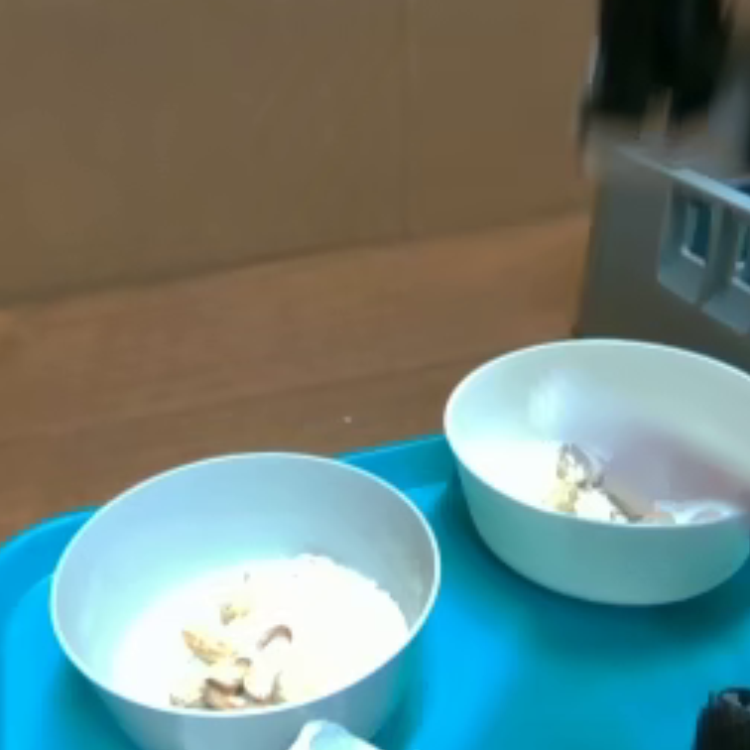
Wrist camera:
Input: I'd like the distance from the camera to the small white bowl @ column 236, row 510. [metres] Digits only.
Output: 0.356
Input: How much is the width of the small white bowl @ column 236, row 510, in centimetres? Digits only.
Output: 11.8
